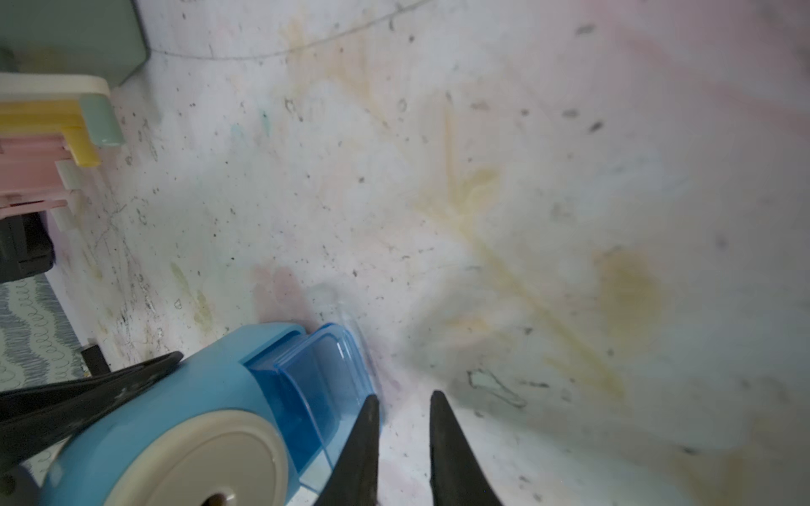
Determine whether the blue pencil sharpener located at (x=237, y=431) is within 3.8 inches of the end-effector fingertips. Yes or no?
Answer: Yes
